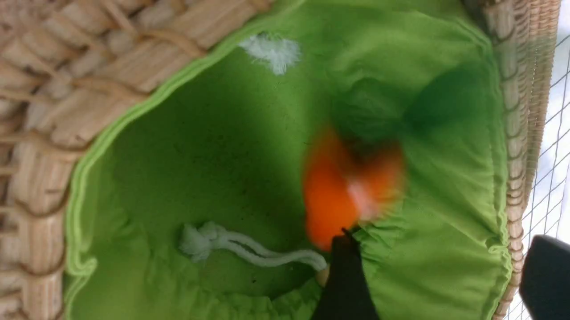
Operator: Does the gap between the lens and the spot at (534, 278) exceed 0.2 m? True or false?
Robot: false
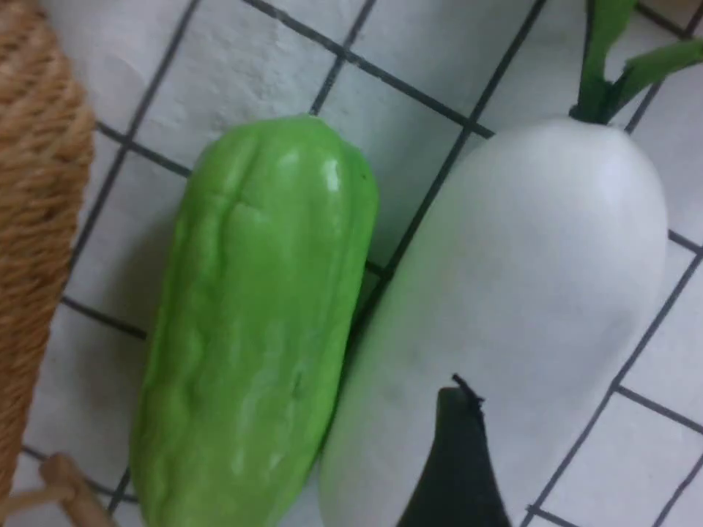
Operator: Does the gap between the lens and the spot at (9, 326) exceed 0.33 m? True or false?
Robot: false
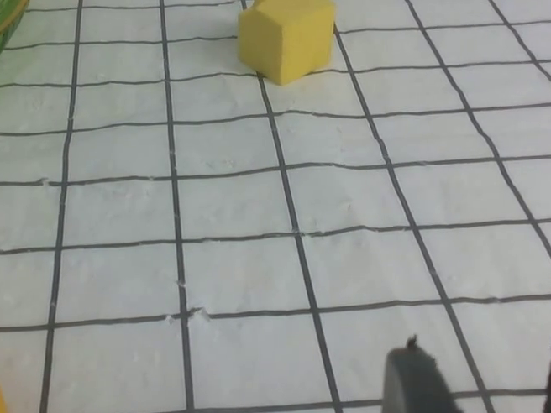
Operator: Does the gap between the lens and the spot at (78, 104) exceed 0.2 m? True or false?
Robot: true
